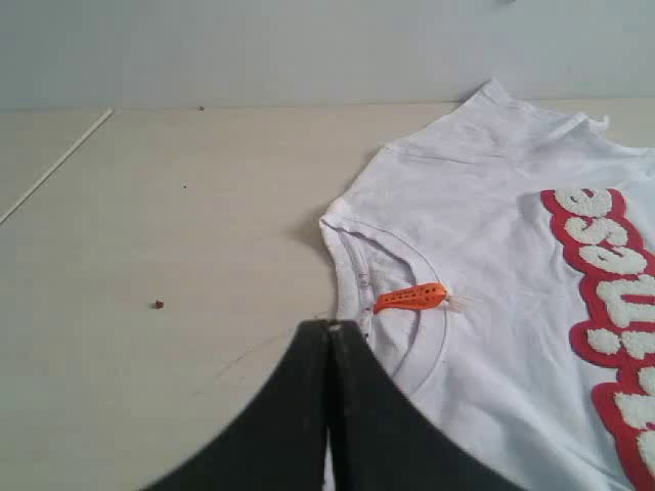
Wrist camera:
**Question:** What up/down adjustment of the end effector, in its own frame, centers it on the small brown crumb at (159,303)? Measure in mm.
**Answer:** down: 121

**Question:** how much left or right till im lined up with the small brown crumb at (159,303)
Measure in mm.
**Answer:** left: 129

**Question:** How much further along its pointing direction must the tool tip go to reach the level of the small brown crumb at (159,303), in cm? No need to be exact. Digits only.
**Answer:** 24

